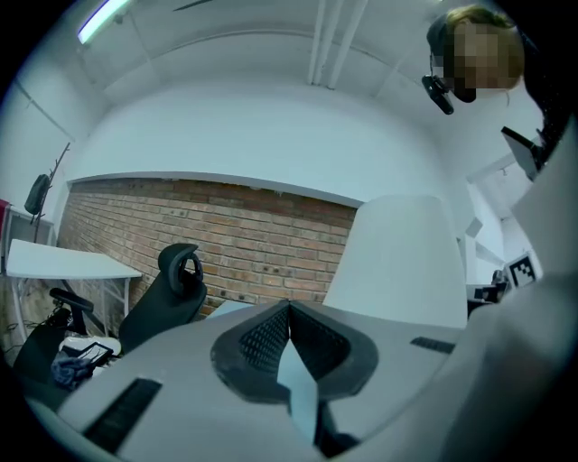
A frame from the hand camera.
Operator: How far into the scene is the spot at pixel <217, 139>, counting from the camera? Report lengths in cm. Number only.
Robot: 74.6
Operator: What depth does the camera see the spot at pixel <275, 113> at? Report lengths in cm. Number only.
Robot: 84.7
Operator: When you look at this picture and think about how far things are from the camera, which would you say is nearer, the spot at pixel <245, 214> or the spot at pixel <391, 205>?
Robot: spot at pixel <391, 205>
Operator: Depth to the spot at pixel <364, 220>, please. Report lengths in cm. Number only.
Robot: 16.8
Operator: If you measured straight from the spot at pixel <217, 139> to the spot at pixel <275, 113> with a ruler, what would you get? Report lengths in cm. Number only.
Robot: 48.6
